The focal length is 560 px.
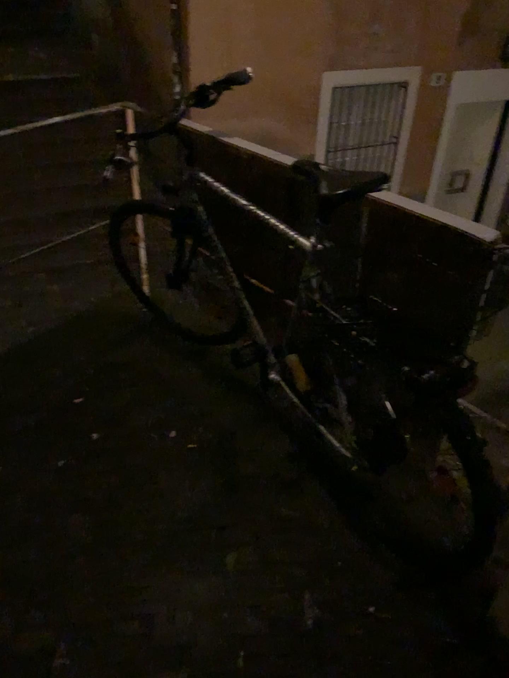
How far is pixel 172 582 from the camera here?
5.00ft

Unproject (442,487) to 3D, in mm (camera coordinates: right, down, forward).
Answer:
(485, 399, 1445)

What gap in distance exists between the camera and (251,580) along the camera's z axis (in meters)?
1.54

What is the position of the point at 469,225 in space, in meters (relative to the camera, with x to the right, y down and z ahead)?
(0.52, -0.26, 1.35)

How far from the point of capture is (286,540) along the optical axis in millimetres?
1649

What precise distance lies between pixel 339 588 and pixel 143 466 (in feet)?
2.41

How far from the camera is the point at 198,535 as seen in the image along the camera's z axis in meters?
1.66

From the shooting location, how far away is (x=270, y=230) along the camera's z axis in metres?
1.97

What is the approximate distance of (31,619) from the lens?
1425mm

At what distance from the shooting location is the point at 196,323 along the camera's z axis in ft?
8.00

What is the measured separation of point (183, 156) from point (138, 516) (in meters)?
1.12

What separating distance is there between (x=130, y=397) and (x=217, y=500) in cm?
60

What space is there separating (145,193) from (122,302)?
809 millimetres

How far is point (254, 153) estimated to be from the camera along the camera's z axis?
6.11 feet

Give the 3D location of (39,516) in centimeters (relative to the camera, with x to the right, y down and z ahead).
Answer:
(-64, 56, 169)

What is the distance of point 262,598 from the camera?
1499mm
